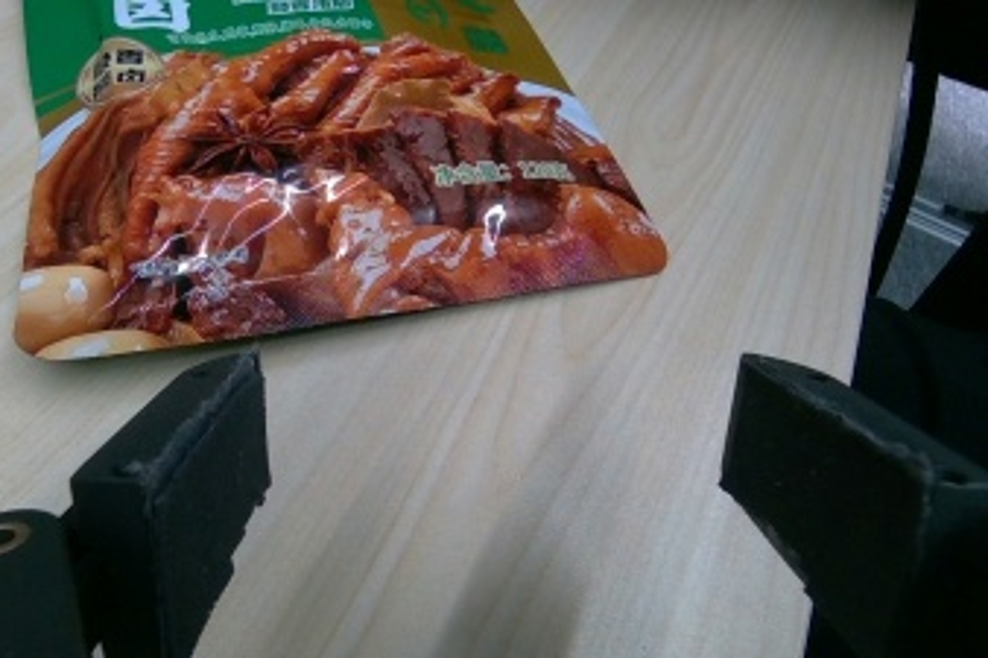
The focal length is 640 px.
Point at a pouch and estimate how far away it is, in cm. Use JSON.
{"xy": [334, 176], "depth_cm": 16.4}
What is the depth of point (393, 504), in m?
0.133
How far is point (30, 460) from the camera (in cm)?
12.8
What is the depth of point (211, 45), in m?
0.185
